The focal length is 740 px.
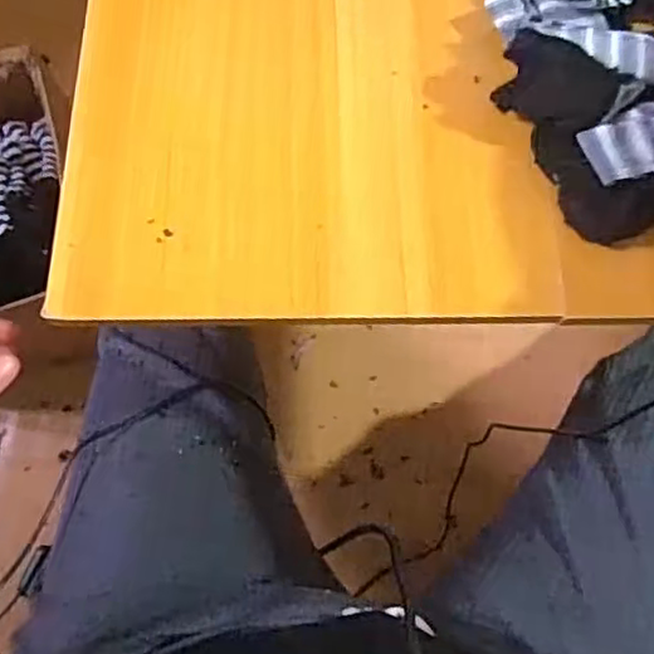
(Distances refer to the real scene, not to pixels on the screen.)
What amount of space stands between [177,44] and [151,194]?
0.109 meters

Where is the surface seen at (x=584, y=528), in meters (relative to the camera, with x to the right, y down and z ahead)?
(0.178, 0.138, 0.540)

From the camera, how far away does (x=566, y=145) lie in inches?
17.11

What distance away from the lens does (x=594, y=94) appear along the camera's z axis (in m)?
0.428

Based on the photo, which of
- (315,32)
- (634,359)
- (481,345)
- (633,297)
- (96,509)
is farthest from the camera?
(481,345)

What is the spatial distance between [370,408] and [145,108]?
20.45 inches

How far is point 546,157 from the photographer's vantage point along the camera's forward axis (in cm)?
43.9

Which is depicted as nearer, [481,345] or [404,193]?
[404,193]

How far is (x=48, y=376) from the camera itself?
2.934 ft

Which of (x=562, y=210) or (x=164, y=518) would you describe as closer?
(x=562, y=210)

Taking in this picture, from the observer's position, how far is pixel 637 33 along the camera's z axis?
44.0cm

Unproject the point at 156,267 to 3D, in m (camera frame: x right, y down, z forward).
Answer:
(-0.101, -0.035, 0.430)

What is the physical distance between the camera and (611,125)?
16.62 inches

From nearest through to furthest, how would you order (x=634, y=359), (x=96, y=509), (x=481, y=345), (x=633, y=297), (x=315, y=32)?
(x=633, y=297), (x=315, y=32), (x=96, y=509), (x=634, y=359), (x=481, y=345)

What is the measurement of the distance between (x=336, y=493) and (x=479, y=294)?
50.0 centimetres

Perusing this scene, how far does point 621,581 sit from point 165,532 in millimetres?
302

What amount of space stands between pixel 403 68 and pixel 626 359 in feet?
1.199

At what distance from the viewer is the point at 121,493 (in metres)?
0.532

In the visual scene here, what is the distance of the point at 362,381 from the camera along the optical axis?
89.7 cm

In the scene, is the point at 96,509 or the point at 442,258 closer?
the point at 442,258

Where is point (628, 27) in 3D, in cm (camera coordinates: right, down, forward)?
(18.5, -18.5, 44.7)

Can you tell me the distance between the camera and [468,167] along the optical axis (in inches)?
17.61

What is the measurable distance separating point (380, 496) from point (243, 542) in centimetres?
38.1
